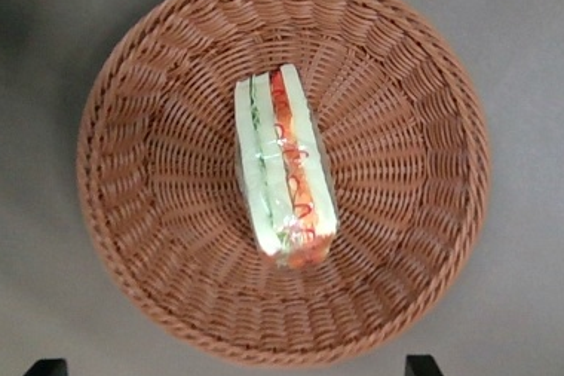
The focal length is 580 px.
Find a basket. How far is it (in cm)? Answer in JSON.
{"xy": [413, 122], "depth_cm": 44.1}
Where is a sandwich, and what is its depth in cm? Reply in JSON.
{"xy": [282, 167], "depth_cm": 36.4}
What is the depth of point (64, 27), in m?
0.440
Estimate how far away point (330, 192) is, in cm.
36.1
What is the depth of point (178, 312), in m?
0.440
